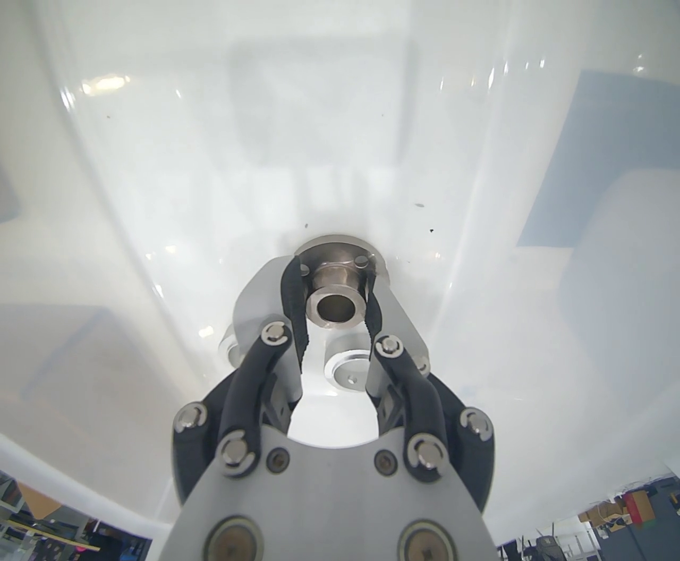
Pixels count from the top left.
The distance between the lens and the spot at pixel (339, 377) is 7.0 inches.
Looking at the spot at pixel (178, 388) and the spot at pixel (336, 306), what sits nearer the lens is the spot at pixel (336, 306).
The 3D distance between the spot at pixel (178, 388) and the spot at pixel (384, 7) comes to 10.5 inches.
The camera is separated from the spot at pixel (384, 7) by 3.1 inches.
